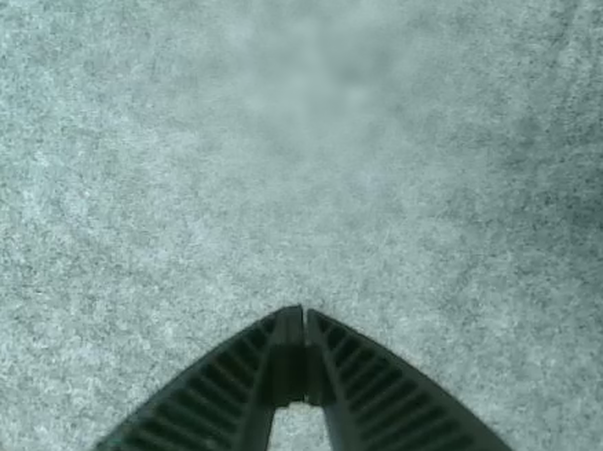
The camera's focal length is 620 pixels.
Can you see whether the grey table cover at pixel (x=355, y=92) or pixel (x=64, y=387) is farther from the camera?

pixel (x=64, y=387)

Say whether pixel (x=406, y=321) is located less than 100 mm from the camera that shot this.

no

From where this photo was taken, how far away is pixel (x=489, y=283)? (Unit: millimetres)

213 mm

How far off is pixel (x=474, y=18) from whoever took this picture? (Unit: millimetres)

208 mm

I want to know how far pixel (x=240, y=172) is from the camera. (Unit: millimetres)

236 mm

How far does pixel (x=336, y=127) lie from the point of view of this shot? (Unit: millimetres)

224 mm

